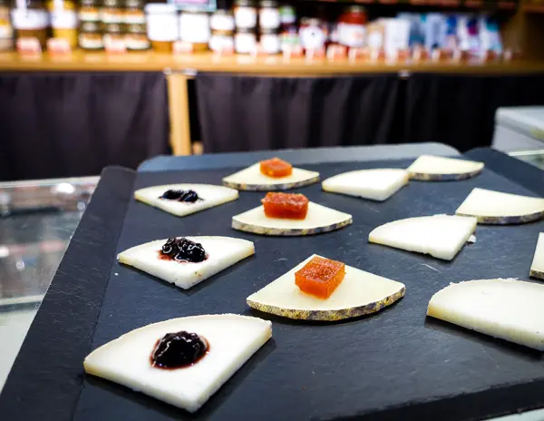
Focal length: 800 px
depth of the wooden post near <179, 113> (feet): 6
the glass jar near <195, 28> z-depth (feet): 6
